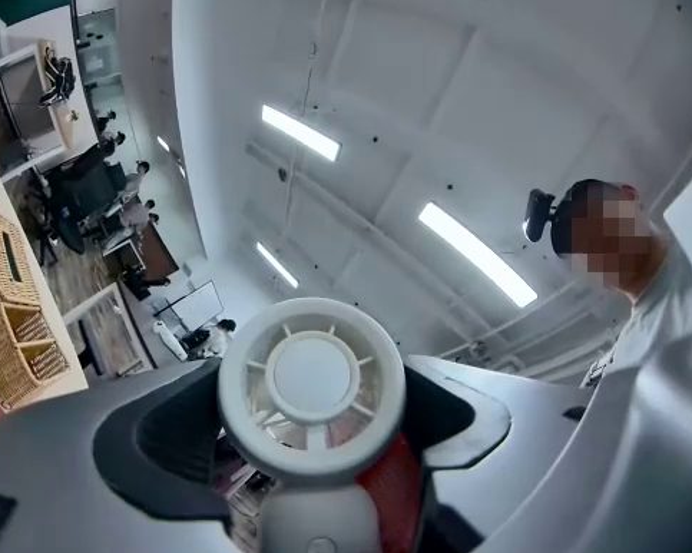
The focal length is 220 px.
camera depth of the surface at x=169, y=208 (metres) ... 4.00
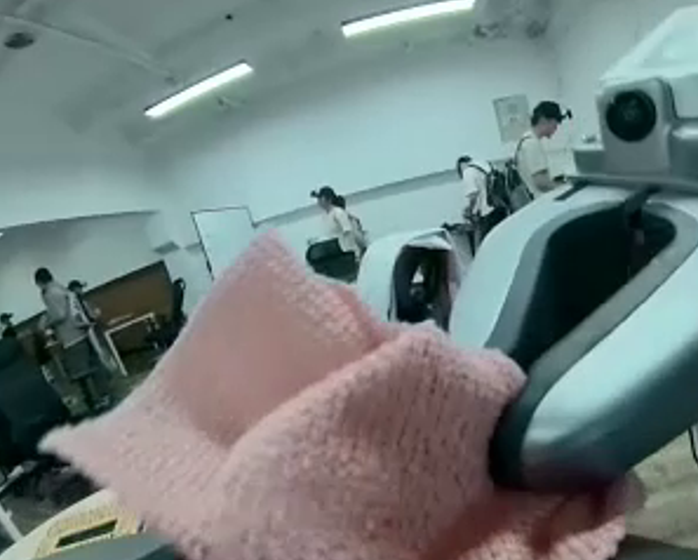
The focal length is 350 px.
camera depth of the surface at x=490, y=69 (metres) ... 4.03
